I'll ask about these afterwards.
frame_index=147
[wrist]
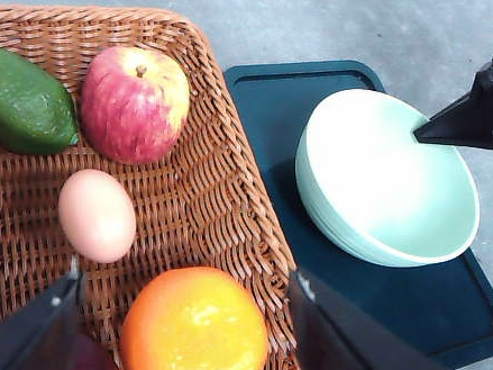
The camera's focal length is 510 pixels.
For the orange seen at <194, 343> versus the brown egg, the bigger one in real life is the orange.
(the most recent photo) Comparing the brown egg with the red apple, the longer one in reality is the red apple.
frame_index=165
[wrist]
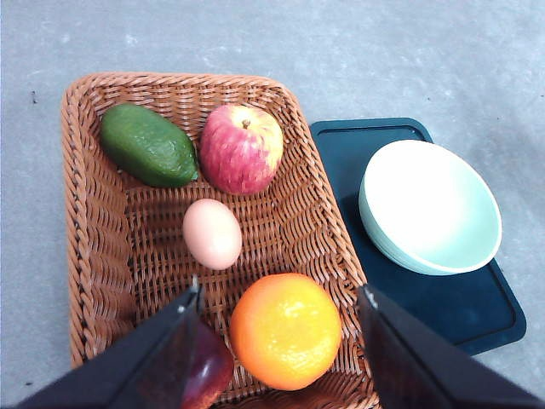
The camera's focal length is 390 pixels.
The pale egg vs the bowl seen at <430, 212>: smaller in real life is the pale egg.
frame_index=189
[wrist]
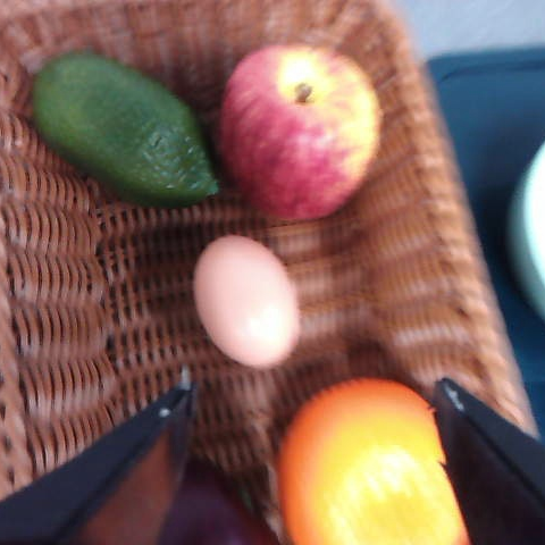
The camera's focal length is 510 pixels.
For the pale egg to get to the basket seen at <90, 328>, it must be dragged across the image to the left.
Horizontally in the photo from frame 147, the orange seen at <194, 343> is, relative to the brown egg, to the right.
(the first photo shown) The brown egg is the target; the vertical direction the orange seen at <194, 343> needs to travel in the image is up.
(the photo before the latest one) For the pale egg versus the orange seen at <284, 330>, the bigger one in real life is the orange.
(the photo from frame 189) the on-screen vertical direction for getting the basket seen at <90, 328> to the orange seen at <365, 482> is down
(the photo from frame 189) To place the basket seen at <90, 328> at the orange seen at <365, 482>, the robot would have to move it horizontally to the right in the image.
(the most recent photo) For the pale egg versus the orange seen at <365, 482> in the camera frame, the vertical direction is up.
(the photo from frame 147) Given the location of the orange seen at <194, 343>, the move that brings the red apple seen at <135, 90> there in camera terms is 3.5 cm to the right, 13.2 cm down and 5.5 cm back.
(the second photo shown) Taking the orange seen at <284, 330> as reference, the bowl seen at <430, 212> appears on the right side in the photo.
